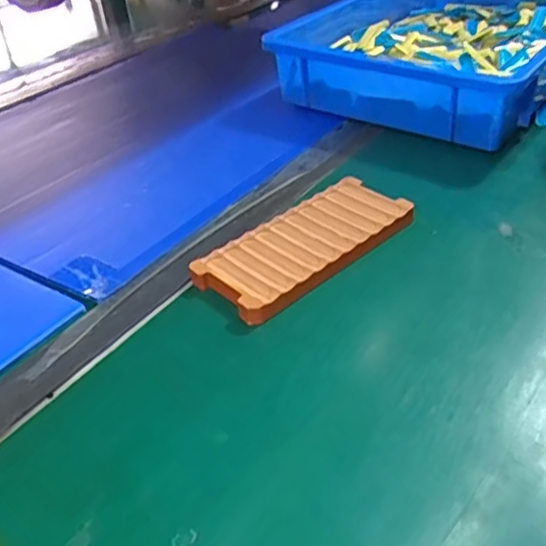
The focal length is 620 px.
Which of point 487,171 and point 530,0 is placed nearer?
point 487,171

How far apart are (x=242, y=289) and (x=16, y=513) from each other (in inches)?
7.38

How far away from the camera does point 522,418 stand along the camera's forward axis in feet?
1.14

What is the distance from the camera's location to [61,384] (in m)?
0.40

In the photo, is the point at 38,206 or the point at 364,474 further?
the point at 38,206

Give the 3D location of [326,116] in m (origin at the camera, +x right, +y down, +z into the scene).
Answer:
(0.059, -0.174, 0.681)

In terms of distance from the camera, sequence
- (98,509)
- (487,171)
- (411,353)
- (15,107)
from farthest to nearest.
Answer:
(15,107) → (487,171) → (411,353) → (98,509)

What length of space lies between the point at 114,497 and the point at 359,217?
274 mm

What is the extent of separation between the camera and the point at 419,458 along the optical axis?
0.33m

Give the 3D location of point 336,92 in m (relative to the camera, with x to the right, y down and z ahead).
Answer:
(0.068, -0.194, 0.658)

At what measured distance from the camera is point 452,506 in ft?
1.01

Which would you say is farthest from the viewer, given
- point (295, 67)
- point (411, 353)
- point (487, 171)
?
point (295, 67)

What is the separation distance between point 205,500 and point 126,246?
24.0cm

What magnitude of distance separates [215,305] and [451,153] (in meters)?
0.30

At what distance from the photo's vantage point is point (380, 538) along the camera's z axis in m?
0.30

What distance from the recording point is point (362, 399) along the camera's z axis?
369mm

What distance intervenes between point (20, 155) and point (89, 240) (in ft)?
0.68

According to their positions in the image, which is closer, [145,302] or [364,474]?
[364,474]

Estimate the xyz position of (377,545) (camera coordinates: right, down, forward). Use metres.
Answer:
(0.049, 0.129, 0.297)

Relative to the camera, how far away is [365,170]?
1.909ft

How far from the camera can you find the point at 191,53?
99.3 cm

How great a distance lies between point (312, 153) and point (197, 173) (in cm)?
11.5

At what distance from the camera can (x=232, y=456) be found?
34.1 cm
